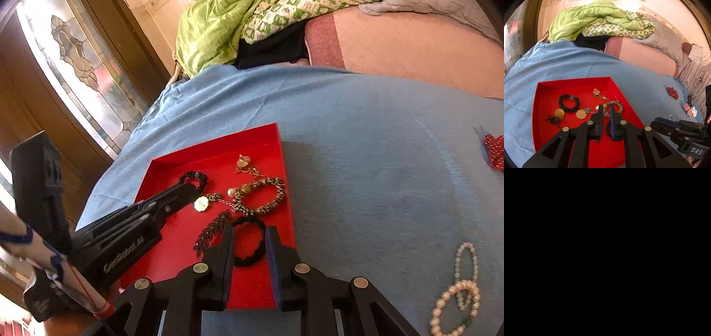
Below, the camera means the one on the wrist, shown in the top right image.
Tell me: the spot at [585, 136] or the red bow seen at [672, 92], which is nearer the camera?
the spot at [585, 136]
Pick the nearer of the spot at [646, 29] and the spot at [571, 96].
the spot at [571, 96]
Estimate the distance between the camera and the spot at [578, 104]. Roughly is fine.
0.19 m
